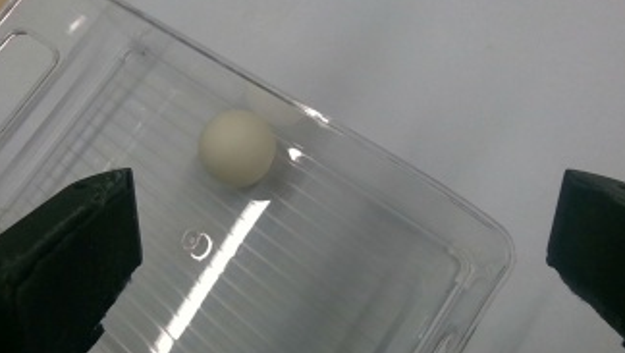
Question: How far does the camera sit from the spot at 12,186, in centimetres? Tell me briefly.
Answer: The spot at 12,186 sits 27.4 cm from the camera.

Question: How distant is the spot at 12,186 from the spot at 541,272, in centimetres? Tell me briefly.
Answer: The distance of the spot at 541,272 from the spot at 12,186 is about 32.0 cm.

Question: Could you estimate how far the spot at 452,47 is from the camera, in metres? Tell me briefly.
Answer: From where the picture was taken, the spot at 452,47 is about 0.239 m away.

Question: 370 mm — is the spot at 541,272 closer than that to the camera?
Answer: yep

